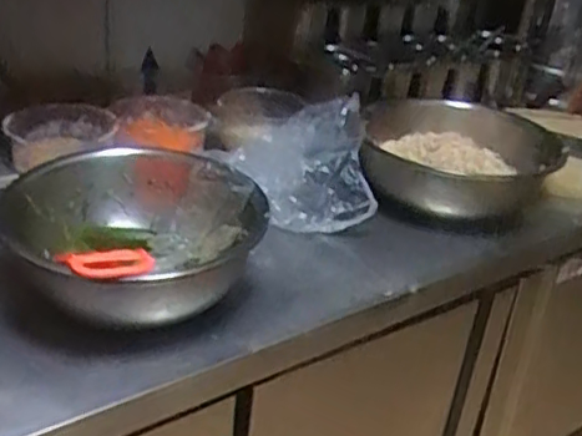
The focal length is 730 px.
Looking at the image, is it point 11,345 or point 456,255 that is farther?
point 456,255

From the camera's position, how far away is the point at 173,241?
104.7cm

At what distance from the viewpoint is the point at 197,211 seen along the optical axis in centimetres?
105.1

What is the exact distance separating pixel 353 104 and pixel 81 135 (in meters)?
0.49

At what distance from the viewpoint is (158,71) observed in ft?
5.02

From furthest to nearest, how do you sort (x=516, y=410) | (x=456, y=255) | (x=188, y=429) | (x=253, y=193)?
(x=516, y=410) → (x=456, y=255) → (x=253, y=193) → (x=188, y=429)

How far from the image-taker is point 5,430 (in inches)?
31.09

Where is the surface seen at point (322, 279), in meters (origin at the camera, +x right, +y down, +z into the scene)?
(0.051, 0.101, 1.188)

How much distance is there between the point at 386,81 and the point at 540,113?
42.3 cm

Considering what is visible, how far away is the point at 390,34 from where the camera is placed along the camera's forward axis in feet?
4.88

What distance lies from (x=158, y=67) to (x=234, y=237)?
63.0 centimetres

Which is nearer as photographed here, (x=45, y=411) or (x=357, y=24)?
(x=45, y=411)

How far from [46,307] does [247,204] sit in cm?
30.8

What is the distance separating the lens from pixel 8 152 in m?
1.25

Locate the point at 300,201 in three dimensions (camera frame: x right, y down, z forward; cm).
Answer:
(1.6, -2.7, 117.6)

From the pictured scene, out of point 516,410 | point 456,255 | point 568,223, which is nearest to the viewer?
point 456,255

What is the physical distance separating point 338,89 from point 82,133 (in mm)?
559

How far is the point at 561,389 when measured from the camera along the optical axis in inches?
64.93

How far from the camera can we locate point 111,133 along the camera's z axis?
128.3 centimetres

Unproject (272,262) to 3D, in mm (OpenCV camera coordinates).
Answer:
(-31, 74, 1219)

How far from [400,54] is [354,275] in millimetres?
607

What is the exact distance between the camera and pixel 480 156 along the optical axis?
129.3cm
